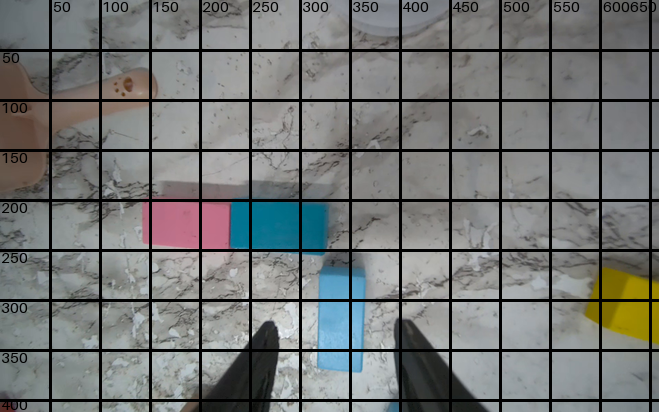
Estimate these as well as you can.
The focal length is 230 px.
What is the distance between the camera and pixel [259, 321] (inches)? From the lens, pixel [259, 321] is about 6.4 in away.
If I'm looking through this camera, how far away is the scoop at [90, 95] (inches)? In camera coordinates, the scoop at [90, 95] has a depth of 6.1 in.
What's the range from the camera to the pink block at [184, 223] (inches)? Seen from the camera, the pink block at [184, 223] lies at a depth of 5.8 in.
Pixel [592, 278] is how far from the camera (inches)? Pixel [592, 278] appears at a camera distance of 5.4 in.
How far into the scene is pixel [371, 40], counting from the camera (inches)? The z-distance from the camera to pixel [371, 40] is 5.5 in.
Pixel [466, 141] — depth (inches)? The z-distance from the camera to pixel [466, 141] is 5.5 in.
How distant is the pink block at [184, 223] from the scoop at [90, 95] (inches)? The straight-line distance between the scoop at [90, 95] and the pink block at [184, 223] is 4.1 in.
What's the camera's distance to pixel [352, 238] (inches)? The camera is separated from pixel [352, 238] by 5.9 in.
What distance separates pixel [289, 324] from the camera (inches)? From where the picture was taken, pixel [289, 324] is about 6.3 in away.
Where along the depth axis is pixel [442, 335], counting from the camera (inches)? The estimated depth of pixel [442, 335] from the camera is 5.9 in.
